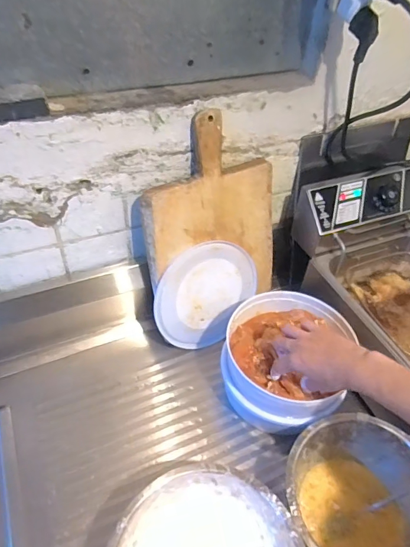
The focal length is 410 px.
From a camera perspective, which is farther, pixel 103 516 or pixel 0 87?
pixel 103 516

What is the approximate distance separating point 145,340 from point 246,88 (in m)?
0.48

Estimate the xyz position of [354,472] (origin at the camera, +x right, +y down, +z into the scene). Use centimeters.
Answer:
(23.2, 30.9, 63.2)

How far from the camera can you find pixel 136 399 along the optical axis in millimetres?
716

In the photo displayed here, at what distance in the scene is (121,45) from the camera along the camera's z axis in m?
0.54

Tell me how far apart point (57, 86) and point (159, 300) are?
0.36m

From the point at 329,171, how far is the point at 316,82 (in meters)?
0.17

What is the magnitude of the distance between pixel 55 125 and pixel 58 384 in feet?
1.47

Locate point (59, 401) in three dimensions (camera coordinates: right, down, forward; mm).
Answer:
(-256, 225, 715)

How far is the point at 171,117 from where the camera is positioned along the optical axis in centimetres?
59.5

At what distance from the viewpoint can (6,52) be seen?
1.645ft

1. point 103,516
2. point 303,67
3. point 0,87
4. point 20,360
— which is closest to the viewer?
point 0,87

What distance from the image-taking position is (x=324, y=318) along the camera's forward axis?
71.0cm

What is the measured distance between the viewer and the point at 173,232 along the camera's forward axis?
664mm

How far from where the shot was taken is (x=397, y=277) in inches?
32.60

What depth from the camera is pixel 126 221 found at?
0.69m

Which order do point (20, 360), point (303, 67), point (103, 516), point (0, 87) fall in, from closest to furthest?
point (0, 87) < point (103, 516) < point (303, 67) < point (20, 360)

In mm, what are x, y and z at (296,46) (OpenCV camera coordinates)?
(149, -367, 659)

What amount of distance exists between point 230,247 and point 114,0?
402mm

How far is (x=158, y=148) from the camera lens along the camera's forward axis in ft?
2.02

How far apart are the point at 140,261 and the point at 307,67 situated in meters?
0.43

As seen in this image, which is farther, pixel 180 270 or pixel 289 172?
pixel 289 172
